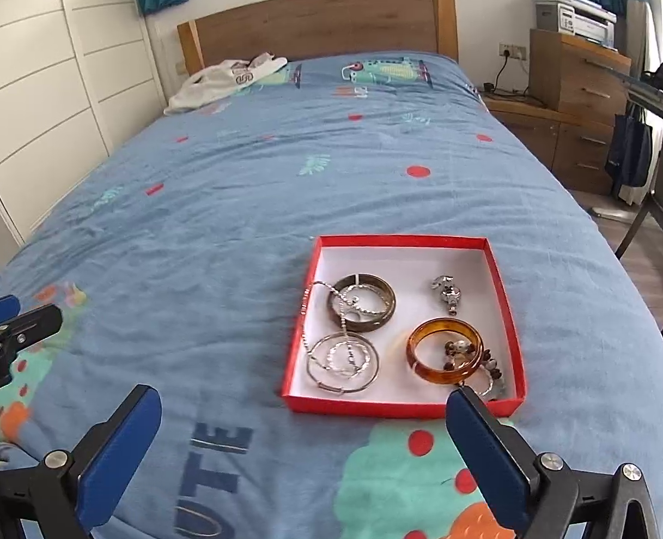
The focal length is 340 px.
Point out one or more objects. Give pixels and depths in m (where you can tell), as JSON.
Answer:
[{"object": "red box", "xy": [490, 268], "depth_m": 0.347}, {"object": "dark bangle", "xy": [364, 303]}, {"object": "small silver charm", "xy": [447, 292], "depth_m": 0.350}, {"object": "amber bangle", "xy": [446, 358]}]

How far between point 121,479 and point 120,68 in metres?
2.12

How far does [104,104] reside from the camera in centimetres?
131.5

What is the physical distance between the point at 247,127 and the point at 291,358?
83.2 cm

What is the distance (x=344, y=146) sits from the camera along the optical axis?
715 millimetres

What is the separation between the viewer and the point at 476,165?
605 mm

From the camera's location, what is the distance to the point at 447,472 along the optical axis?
0.21 meters

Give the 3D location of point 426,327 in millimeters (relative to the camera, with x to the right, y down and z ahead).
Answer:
(96, 57, 322)

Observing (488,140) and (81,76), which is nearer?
(488,140)

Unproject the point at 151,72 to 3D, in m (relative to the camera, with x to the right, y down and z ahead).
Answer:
(-1.129, -1.310, 1.679)

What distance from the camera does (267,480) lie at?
23.0cm

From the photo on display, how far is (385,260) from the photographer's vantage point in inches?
16.03

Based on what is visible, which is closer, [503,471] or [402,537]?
[503,471]

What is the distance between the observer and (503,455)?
0.221ft

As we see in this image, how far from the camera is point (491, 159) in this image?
627mm

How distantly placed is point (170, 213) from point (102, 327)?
0.26m

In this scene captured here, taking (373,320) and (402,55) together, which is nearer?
(373,320)

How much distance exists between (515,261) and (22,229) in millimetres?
1565
